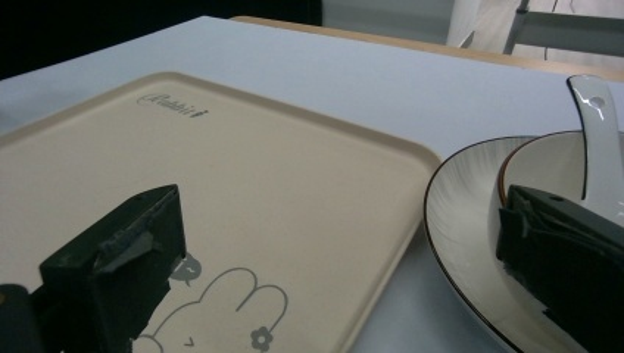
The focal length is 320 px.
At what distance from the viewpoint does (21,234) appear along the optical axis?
224 mm

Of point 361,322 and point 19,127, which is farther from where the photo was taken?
point 19,127

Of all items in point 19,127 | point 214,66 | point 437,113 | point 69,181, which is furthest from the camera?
point 214,66

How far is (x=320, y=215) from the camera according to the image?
0.22 m

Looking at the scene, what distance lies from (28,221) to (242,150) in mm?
165

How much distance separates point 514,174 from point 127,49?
23.00 inches

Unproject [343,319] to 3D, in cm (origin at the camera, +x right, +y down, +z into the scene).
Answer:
(1.7, 7.6, 16.9)

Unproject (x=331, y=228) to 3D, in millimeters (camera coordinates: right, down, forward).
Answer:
(14, 35, 215)

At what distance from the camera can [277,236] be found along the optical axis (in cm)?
21.2

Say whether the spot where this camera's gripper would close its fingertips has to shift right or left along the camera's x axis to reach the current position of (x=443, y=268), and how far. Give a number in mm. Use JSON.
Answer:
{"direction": "right", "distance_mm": 55}

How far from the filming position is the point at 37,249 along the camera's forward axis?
21.3cm

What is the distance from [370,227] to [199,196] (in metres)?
0.13

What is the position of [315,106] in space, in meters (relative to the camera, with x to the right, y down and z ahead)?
(0.005, -0.076, 0.349)

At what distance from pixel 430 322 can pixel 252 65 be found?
0.39 metres

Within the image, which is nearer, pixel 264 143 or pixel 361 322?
pixel 361 322

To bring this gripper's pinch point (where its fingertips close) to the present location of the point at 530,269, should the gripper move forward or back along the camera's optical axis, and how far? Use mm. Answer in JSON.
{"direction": "back", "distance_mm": 37}

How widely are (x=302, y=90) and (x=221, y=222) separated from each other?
0.21 m

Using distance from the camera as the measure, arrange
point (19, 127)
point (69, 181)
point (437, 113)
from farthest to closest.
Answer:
point (19, 127)
point (437, 113)
point (69, 181)

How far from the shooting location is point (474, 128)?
30.1cm

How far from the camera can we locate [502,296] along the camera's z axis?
0.531ft

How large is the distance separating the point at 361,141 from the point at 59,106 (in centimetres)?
36.2

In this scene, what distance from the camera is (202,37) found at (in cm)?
54.9

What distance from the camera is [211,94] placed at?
375 mm

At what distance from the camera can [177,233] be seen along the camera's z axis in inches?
3.27

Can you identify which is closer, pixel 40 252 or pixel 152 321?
pixel 152 321

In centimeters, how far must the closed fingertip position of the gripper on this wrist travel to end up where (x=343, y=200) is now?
12.3

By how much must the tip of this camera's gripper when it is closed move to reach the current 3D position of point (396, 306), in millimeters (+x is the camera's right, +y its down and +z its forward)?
(38, 65, 63)
